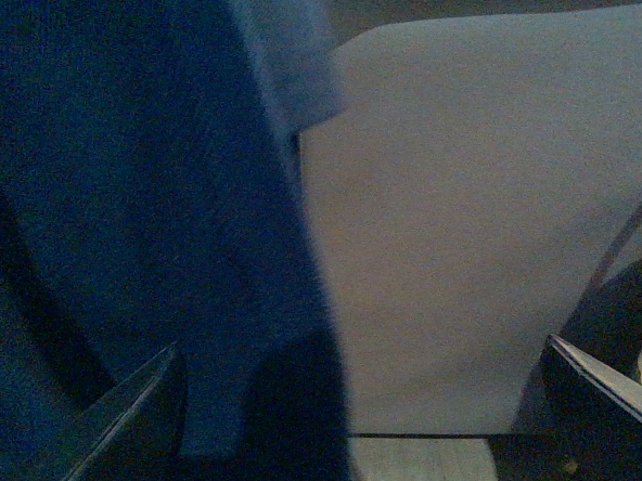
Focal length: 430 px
The scene depth at the spot at (478, 270) is 16.4 inches.
The camera is separated from the spot at (476, 85) by 13.1 inches.
Along the camera's viewing axis, the spot at (509, 170) is 14.4 inches out.
Between the spot at (386, 148) and the spot at (88, 423), the nearer to the camera turns out to be the spot at (88, 423).
The z-distance from the camera to the spot at (402, 310) is 17.6 inches.
The distance separating the spot at (386, 148) and the spot at (509, 170) is roughly 4.2 inches.
The estimated distance from the spot at (476, 85) to the spot at (478, 270) is 6.8 inches.
